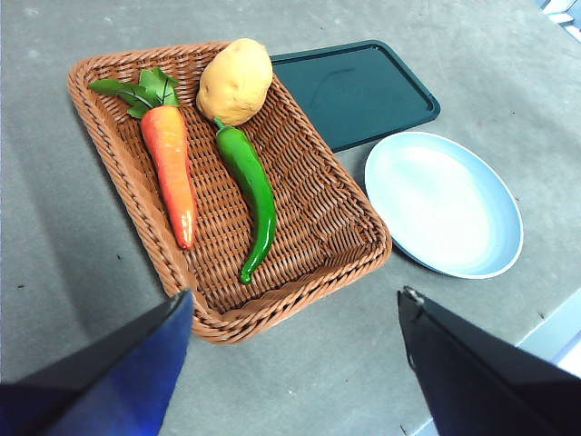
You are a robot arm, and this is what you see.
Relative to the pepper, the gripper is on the right.
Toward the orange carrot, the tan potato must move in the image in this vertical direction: down.
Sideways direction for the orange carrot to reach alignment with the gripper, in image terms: right.
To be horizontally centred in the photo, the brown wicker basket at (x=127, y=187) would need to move right.
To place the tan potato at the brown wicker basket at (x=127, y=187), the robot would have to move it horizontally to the left in the image.
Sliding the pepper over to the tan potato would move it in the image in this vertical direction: up.
